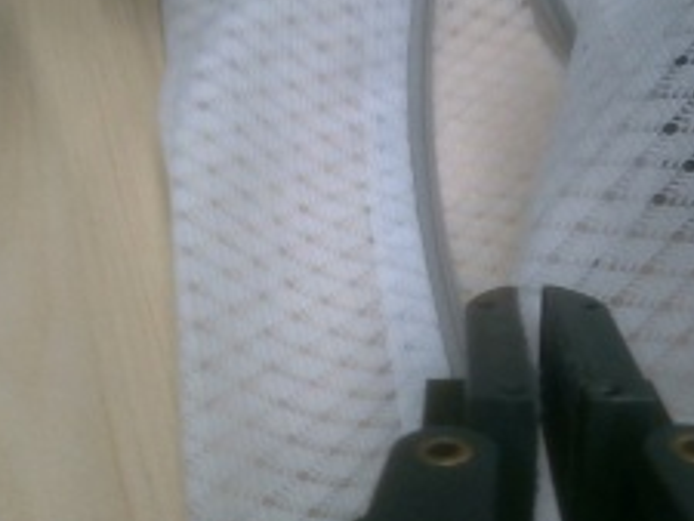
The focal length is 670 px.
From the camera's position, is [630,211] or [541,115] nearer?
[630,211]

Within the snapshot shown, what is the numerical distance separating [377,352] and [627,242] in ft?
0.17

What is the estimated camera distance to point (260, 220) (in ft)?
0.47

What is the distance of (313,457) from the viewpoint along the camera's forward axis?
0.410 ft

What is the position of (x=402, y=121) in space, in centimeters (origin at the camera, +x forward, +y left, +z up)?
(15.7, -1.3, 3.2)

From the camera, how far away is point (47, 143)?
16.0cm

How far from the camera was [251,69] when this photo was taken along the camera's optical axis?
15.0cm

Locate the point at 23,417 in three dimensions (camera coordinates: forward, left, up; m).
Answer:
(0.137, 0.060, -0.030)

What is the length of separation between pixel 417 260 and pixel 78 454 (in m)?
0.07

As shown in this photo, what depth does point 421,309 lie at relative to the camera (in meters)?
0.14

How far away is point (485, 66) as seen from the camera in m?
0.16

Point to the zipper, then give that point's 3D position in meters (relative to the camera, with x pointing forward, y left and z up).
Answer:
[424,158], at (0.153, -0.018, 0.023)

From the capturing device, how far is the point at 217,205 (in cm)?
14.4

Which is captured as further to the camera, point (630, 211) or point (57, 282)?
point (57, 282)

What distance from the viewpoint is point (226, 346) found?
0.14 metres

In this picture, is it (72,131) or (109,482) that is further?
(72,131)

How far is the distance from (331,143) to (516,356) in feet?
0.27
